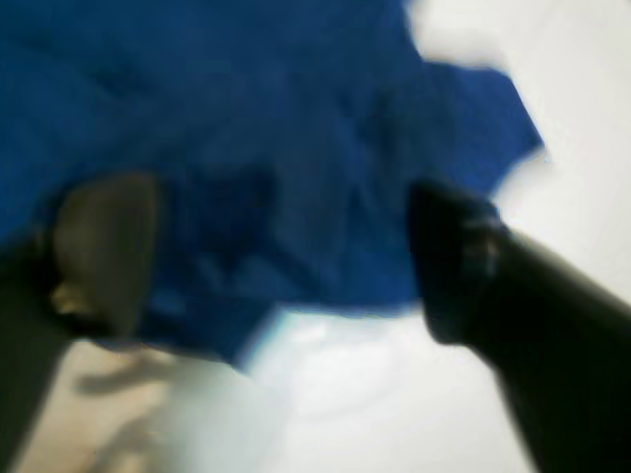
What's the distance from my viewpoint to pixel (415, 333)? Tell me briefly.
22.5 centimetres or so.
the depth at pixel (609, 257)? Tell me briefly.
It's roughly 22.6 centimetres from the lens.
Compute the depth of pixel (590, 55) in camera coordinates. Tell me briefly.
20.2 centimetres or so.
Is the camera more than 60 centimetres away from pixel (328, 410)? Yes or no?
no
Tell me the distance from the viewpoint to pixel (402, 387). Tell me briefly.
I'd estimate 23.3 centimetres.
